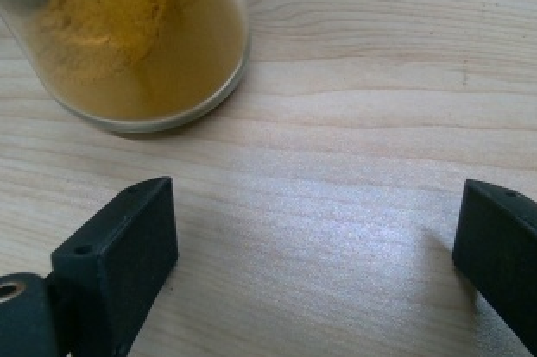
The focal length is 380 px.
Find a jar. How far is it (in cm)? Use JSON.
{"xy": [132, 33], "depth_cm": 12.1}
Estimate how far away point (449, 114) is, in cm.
15.7
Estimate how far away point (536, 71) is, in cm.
16.4
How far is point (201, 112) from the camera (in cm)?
15.4
